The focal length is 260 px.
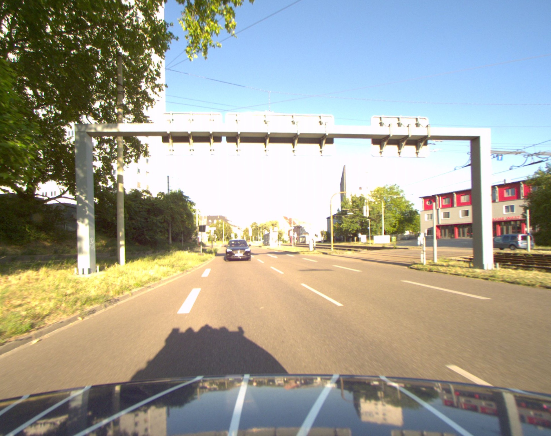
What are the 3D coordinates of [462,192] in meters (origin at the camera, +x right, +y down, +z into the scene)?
(45.96, -6.00, 72.70)

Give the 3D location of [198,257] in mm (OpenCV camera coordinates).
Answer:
(-5775, 2967, 18782)

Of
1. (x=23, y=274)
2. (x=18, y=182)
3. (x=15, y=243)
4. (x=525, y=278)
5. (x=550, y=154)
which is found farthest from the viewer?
(x=550, y=154)

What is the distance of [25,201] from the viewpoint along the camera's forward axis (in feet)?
60.4

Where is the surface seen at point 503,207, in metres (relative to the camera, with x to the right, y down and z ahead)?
(50.34, -1.97, 65.80)

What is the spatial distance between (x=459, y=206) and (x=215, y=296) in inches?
3166

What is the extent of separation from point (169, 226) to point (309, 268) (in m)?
25.2

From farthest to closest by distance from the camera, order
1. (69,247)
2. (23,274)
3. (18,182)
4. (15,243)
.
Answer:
1. (69,247)
2. (15,243)
3. (23,274)
4. (18,182)

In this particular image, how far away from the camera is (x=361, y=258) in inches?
804

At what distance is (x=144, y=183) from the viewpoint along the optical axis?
50.5 m

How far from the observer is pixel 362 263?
1712 centimetres

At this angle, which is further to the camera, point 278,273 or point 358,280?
point 278,273

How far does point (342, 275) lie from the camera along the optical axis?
11.2 m

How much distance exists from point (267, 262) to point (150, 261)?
7.72 metres

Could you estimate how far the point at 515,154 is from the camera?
16.6 m

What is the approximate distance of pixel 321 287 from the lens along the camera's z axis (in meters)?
8.64

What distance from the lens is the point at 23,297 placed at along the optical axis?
19.1ft

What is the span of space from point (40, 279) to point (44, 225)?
1415cm

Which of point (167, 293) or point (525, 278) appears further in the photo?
point (525, 278)

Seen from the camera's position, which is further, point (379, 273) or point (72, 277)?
point (379, 273)

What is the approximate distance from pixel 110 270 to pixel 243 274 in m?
5.91

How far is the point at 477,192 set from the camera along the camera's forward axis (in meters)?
12.2

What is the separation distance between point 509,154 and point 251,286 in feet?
54.2
